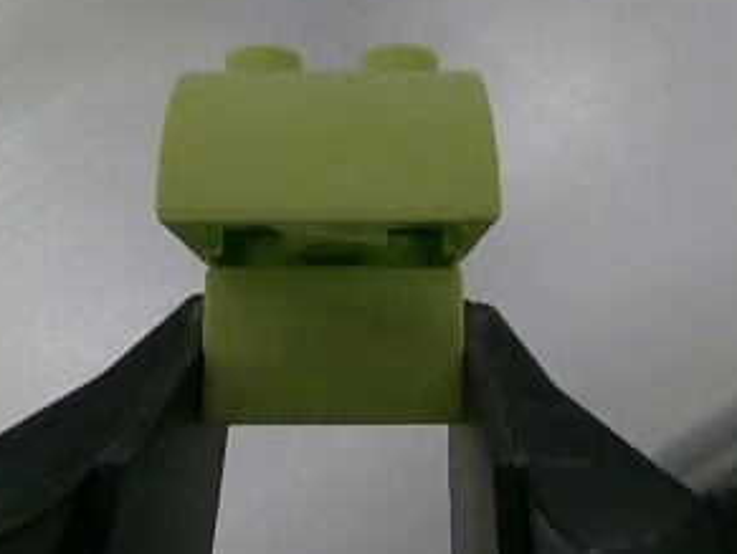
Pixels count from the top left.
**I want to know how far pixel (x=138, y=203) is from the camera.
1) 39.5cm
2) 66.4cm
3) 23.5cm**
3

**Given pixel (x=586, y=147) and the yellow-green lego seen at (x=330, y=206), return the one farther from the camera.
1) pixel (x=586, y=147)
2) the yellow-green lego seen at (x=330, y=206)**
1

**Does pixel (x=279, y=256) sit beyond the 7cm mark from the camera?
1) No
2) Yes**
2

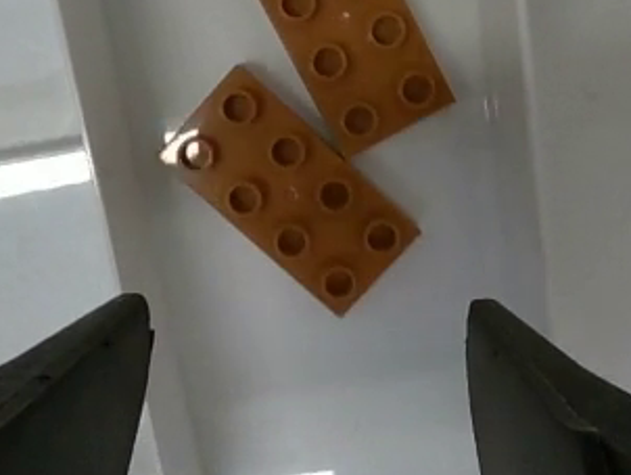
**I want to know how far the thin divider seen at (x=67, y=30) is from the camera.
1) 20.6cm
2) 39.7cm**
1

**Given pixel (x=326, y=128) and pixel (x=621, y=396), return the one farther from the camera.
1) pixel (x=326, y=128)
2) pixel (x=621, y=396)**
1

**Does pixel (x=30, y=287) sit beyond the 30cm mark from the camera?
1) Yes
2) No**
2

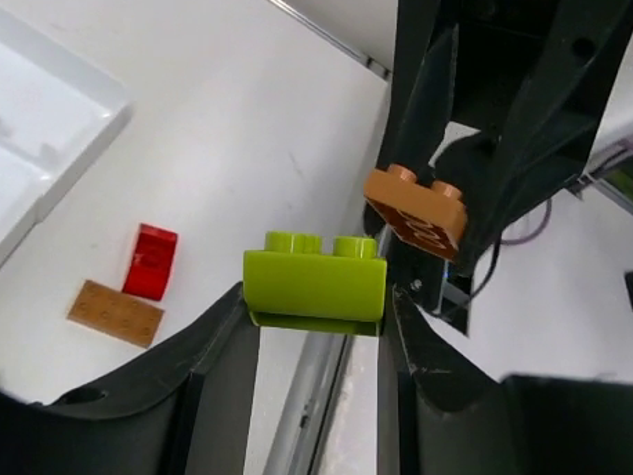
**I want to know how far the yellow-green studded plastic brick seen at (x=314, y=282) is from the camera.
1) 23.7cm
2) 12.0cm
3) 8.6cm
4) 16.9cm**
2

**Given pixel (x=560, y=40) and pixel (x=14, y=112), return the one farther from the camera.
1) pixel (x=14, y=112)
2) pixel (x=560, y=40)**
1

**Does pixel (x=205, y=423) sit beyond the 5cm mark from the camera?
1) No
2) Yes**
2

